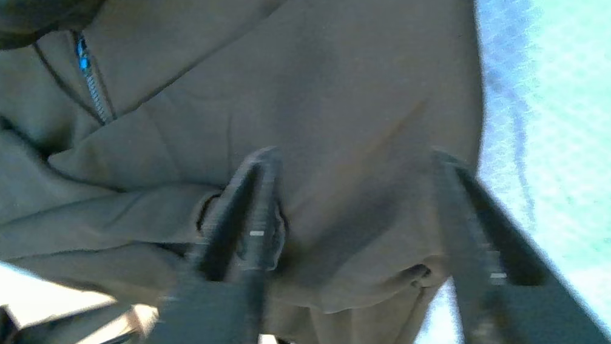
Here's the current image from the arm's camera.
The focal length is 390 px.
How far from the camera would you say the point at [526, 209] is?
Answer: About 9.2 in.
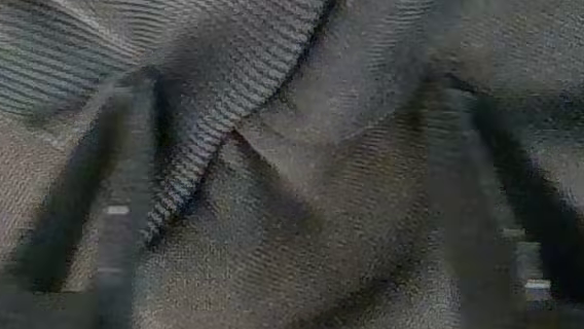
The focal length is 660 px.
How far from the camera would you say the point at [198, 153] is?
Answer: About 4.5 in.
